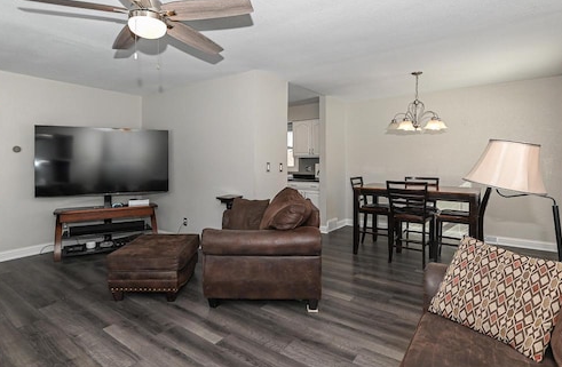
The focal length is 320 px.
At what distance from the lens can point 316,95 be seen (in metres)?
5.88

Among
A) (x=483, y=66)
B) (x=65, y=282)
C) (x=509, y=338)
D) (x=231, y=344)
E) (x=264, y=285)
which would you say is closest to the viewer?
(x=509, y=338)

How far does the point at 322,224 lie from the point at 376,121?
219 centimetres

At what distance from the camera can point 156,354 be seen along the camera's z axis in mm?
2130

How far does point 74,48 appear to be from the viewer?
323cm

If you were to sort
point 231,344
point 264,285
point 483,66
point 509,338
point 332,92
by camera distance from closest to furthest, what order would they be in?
point 509,338 < point 231,344 < point 264,285 < point 483,66 < point 332,92

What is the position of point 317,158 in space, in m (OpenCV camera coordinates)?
(0.78, -0.56, 7.12)

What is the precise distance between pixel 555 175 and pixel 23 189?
7336 millimetres

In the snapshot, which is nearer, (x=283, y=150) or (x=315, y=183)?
(x=283, y=150)

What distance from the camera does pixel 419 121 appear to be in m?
5.71

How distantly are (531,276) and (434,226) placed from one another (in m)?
2.86

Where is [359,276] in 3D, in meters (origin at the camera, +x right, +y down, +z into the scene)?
(0.85, 1.01, 3.67)

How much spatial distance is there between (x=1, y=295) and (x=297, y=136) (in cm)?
536

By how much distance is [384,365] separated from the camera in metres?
2.10

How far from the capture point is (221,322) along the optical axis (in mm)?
2575

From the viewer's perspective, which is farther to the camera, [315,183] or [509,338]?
[315,183]

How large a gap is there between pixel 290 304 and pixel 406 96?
14.5 feet

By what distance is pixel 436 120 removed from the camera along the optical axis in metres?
4.33

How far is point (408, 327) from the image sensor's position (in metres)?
2.58

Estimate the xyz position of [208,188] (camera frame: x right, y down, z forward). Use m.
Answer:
(-1.06, 0.06, 4.68)

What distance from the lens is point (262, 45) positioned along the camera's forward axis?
10.6ft

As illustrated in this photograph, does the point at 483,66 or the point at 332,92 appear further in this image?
the point at 332,92

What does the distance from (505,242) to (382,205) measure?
6.45 ft
